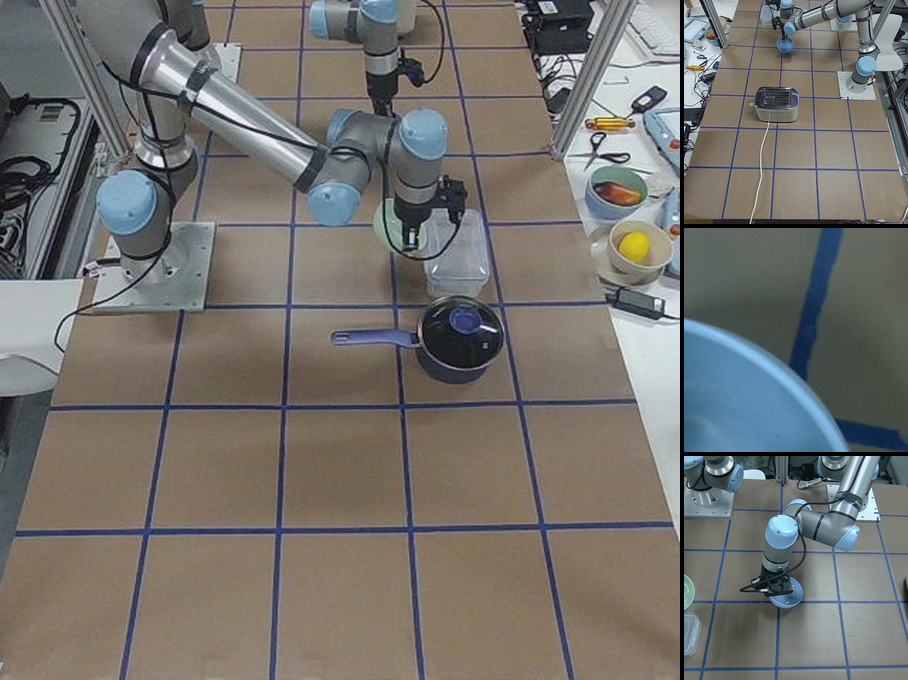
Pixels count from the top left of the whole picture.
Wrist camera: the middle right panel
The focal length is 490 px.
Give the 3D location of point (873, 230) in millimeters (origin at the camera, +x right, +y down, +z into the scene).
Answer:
(36, -51, 226)

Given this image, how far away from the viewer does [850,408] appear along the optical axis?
0.23m

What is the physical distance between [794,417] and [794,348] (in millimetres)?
48

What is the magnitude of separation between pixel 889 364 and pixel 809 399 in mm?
96

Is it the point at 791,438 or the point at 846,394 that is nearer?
the point at 791,438

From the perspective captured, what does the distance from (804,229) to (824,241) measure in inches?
0.41

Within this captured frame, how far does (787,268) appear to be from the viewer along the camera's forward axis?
0.733 ft

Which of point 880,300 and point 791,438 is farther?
point 880,300

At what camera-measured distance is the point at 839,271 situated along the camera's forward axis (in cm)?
22.6

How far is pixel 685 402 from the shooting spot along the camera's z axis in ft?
0.64

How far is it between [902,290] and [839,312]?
0.106 ft

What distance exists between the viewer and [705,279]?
220mm

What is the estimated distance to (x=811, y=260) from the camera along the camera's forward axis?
0.22 m

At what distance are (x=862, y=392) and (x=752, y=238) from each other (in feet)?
0.29

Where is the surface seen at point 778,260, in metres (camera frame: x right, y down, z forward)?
(-0.008, -0.036, 0.223)

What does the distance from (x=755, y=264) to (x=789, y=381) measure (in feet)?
0.30

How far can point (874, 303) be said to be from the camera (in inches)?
9.00

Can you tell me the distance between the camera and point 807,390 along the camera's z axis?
6.00 inches

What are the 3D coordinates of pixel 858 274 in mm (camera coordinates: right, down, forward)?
(29, -31, 227)

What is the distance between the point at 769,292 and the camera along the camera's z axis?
22.3cm
